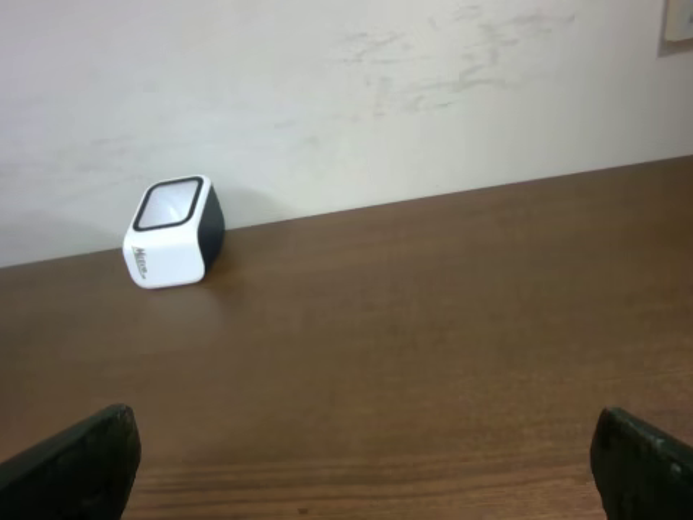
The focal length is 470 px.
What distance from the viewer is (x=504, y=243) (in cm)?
47.7

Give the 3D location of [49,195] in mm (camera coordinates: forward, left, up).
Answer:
(643, 401, 87)

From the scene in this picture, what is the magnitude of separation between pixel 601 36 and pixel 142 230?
1.820ft

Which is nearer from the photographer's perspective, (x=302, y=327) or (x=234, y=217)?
(x=302, y=327)

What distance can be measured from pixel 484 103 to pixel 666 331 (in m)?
0.333

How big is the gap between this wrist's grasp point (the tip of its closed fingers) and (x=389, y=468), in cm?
20.9

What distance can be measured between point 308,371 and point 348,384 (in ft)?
0.127

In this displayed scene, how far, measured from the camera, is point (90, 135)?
1.959 feet

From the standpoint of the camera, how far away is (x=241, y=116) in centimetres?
57.6

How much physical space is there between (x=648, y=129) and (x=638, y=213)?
149mm

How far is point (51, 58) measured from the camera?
555 millimetres

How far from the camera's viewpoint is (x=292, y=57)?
53.8cm

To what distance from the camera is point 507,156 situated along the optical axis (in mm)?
582

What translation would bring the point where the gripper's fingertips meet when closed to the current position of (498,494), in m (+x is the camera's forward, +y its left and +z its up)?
(0.158, -0.081, -0.094)

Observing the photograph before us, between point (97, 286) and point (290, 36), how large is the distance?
376 mm

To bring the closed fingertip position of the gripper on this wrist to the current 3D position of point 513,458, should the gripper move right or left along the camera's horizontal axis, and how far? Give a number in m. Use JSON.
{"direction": "right", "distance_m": 0.094}

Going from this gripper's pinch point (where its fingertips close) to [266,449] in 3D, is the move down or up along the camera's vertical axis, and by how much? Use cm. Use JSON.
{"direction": "down", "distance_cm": 9.2}

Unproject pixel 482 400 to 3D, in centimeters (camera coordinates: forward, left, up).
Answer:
(31.0, -9.1, -9.4)

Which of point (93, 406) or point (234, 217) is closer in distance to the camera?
point (93, 406)

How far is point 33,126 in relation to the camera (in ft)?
1.955

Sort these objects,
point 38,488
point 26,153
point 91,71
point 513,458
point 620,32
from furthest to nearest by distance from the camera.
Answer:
point 26,153 → point 91,71 → point 620,32 → point 513,458 → point 38,488

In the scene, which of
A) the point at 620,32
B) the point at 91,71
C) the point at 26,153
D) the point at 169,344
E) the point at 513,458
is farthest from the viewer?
the point at 26,153

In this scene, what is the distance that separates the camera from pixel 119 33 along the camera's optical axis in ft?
1.765

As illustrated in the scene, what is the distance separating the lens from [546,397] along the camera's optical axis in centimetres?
30.1

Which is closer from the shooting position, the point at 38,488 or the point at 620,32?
the point at 38,488

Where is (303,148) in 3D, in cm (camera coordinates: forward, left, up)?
(59.1, 5.3, 14.1)

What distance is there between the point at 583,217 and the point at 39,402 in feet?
1.801
